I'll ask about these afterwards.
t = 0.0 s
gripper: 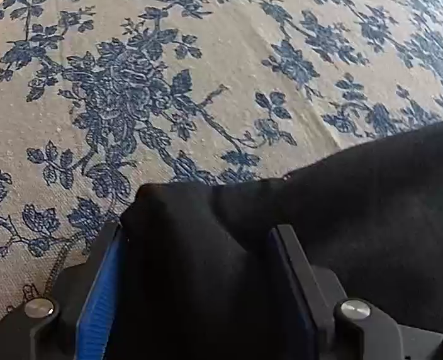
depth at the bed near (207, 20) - 206 mm
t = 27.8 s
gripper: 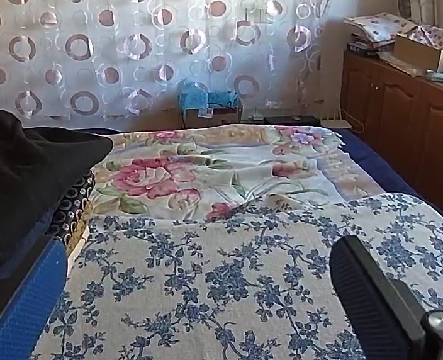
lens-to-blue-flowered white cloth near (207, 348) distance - 318 mm
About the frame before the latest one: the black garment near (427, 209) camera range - 147 mm
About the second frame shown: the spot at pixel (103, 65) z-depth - 1902 mm
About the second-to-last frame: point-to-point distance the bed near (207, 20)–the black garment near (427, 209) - 151 mm
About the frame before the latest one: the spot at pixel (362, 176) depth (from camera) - 149 mm
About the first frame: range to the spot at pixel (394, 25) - 251 mm
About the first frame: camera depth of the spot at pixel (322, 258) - 130 mm
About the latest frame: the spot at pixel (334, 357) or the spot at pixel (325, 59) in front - the spot at pixel (334, 357)
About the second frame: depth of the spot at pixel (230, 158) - 1298 mm
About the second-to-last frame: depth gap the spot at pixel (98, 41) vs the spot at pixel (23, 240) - 66 mm
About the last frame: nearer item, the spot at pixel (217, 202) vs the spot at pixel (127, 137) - the spot at pixel (217, 202)
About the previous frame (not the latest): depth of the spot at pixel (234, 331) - 106 mm
